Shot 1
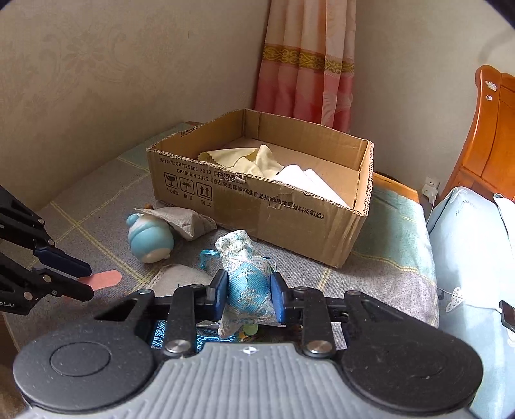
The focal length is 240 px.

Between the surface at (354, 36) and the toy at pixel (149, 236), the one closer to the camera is the toy at pixel (149, 236).
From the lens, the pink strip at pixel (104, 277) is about 183 mm away.
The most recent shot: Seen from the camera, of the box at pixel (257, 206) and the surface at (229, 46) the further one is the surface at (229, 46).
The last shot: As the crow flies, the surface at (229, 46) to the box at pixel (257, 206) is 604 mm.
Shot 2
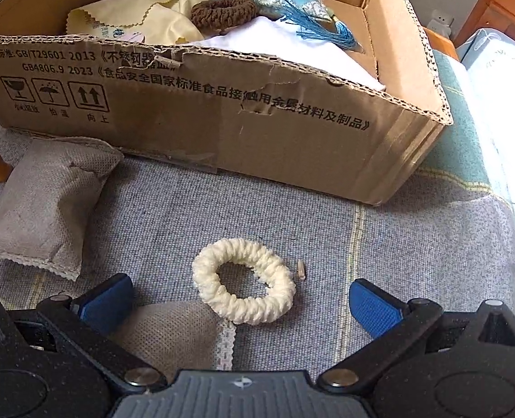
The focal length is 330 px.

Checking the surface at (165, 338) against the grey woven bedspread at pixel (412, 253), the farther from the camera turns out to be the grey woven bedspread at pixel (412, 253).
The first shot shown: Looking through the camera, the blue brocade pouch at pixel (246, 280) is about 125 mm away.
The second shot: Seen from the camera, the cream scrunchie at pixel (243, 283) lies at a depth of 160 mm.
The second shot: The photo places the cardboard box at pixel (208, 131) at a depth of 153 mm.
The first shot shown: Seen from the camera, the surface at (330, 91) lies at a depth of 720 mm.
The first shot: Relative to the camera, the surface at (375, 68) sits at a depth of 843 mm.
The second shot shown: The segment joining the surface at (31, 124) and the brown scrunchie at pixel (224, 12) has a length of 144 mm.
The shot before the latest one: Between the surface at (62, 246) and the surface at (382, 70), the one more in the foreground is the surface at (62, 246).
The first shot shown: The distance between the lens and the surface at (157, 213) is 220 mm.
